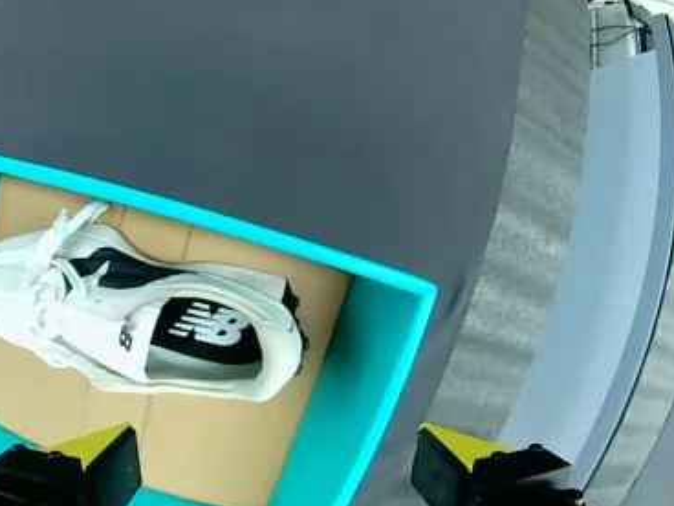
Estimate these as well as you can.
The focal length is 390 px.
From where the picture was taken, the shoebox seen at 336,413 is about 27.4 cm away.
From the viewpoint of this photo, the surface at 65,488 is 5.4 cm away.
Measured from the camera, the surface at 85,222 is 24.2 cm away.
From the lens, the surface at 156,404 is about 31.1 cm away.
